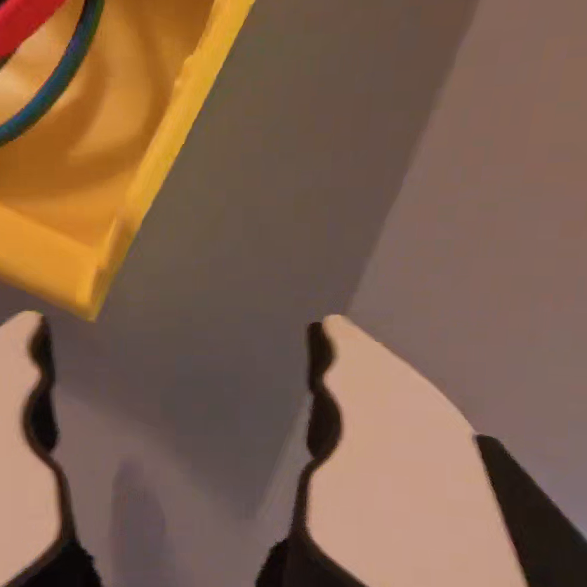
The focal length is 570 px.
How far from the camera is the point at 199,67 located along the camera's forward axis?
11.8cm

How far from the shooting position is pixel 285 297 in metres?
0.22

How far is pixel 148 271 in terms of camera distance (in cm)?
20.0

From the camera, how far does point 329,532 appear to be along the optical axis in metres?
0.07

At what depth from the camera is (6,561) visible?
6.0cm

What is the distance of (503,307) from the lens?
0.24 m
